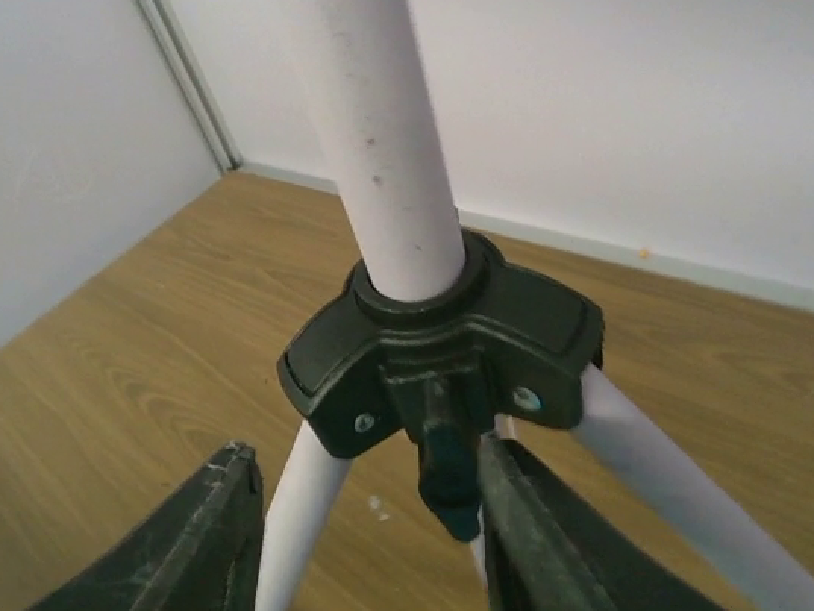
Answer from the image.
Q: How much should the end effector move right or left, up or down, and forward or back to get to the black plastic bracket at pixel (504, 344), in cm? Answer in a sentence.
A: Travel 2.3 cm right, 1.4 cm up and 1.7 cm forward.
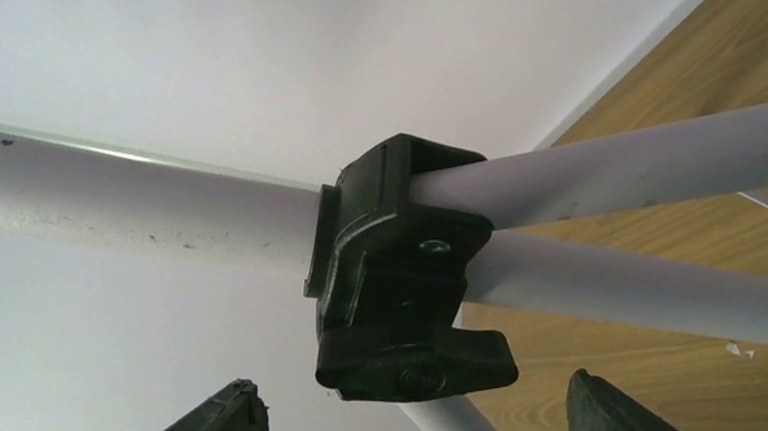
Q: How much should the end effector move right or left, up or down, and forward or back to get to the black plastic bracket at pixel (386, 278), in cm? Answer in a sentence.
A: Travel 0.6 cm left, 2.2 cm up and 1.1 cm forward.
